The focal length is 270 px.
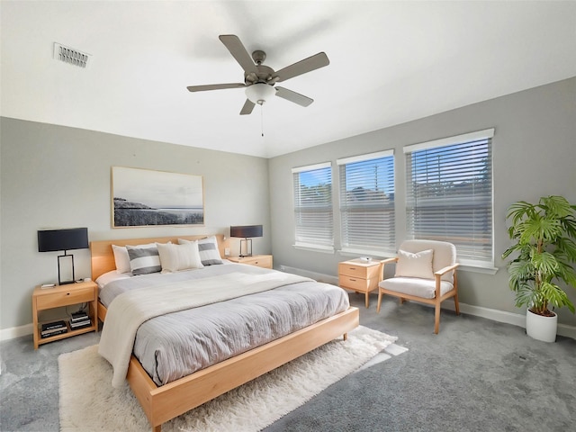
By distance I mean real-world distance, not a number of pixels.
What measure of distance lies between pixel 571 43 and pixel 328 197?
10.9ft

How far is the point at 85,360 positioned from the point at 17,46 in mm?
2912

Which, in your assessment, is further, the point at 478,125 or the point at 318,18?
the point at 478,125

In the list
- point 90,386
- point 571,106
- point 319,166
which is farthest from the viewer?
point 319,166

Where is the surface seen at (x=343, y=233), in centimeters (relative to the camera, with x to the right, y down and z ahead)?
(97, 31, 475)

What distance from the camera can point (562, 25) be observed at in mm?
2307

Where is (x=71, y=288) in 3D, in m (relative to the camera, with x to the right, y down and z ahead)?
(-2.45, 0.82, 3.08)

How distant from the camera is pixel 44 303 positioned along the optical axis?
2.92 metres

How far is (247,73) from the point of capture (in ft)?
7.45

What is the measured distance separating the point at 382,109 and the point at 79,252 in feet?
14.8

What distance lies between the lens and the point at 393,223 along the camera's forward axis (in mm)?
4086

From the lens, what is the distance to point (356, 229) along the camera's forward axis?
15.0ft

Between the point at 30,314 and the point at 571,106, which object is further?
the point at 30,314

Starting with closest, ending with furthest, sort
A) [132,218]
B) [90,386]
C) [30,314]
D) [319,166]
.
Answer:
[90,386] → [30,314] → [132,218] → [319,166]

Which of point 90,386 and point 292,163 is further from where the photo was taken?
point 292,163

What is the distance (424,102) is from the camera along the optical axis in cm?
345

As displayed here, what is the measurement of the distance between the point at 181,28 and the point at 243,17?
55cm

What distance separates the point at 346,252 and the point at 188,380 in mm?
3413

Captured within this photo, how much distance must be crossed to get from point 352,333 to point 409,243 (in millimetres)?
1550

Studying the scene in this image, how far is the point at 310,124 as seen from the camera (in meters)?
4.54

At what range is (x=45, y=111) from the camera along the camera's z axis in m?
3.22

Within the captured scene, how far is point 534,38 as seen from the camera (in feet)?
8.03

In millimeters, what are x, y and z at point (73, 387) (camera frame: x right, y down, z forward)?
(-1687, 1347, 2135)
